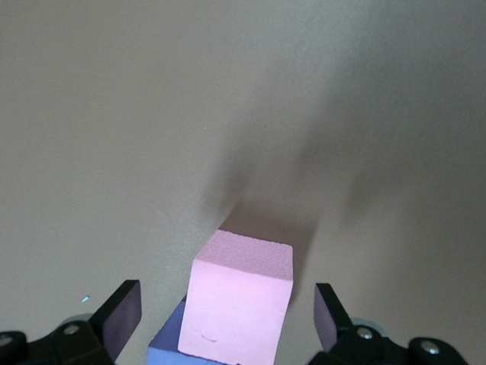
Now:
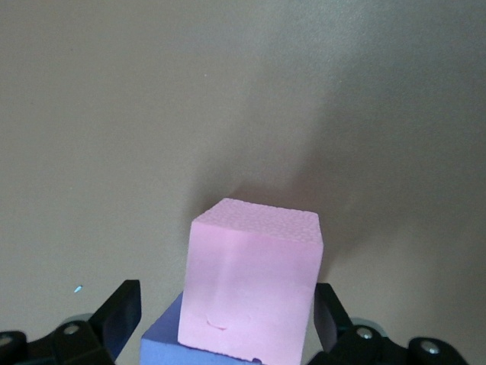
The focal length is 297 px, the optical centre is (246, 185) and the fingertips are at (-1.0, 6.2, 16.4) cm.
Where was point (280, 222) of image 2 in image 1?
[261, 257]
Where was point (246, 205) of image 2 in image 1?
[234, 238]
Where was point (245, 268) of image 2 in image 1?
[232, 295]
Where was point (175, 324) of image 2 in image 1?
[176, 335]
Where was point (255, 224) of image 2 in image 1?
[242, 260]
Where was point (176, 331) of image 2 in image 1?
[177, 342]
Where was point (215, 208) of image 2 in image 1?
[210, 242]
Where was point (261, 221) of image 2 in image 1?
[246, 256]
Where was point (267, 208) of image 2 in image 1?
[252, 241]
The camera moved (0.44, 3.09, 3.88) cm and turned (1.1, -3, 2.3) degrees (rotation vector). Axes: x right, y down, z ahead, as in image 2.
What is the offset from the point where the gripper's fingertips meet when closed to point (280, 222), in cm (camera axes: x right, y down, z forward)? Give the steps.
Match in image 1: (261, 257)
Lens distortion: small
With the camera's turn undone = (261, 257) rotated by (-1.1, 3, -2.3) degrees = (280, 262)
Parallax in y = 262 - 222 = 40 px
Pixels from centre = 262 - 185 = 77 px
Depth = (focal length × move down - pixels from centre × move ahead) / parallax = (297 × 3.09 - 77 × 3.88) / 40 = (917.73 - 298.76) / 40 = 618.97 / 40 = 15.5 cm
Right of the camera = (x - centre x) × depth / focal length = (280 - 246) × 15.5 / 297 = 1.8 cm
Down from the camera = (y - centre y) × depth / focal length = (222 - 185) × 15.5 / 297 = 1.9 cm
Offset = (right, down, depth) - fingertips = (1.8, 1.9, 15.5) - (-1.0, 6.2, 16.4) = (2.8, -4.3, -0.9) cm
Would closing now pinch that exact spot? no
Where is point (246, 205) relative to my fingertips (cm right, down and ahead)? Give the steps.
Match in image 1: (234, 238)
Lens distortion: small
With the camera's turn undone = (234, 238) rotated by (-1.1, 3, -2.3) degrees = (252, 244)
Parallax in y = 244 - 205 = 39 px
Pixels from centre = 244 - 185 = 59 px
Depth = (focal length × move down - pixels from centre × move ahead) / parallax = (297 × 3.09 - 59 × 3.88) / 39 = (917.73 - 228.92) / 39 = 688.81 / 39 = 17.7 cm
Right of the camera = (x - centre x) × depth / focal length = (246 - 246) × 17.7 / 297 = 0.0 cm
Down from the camera = (y - centre y) × depth / focal length = (205 - 185) × 17.7 / 297 = 1.2 cm
Offset = (right, down, depth) - fingertips = (0.0, 1.2, 17.7) - (-1.0, 6.2, 16.4) = (1.0, -5.0, 1.3) cm
Would closing now pinch that exact spot? no
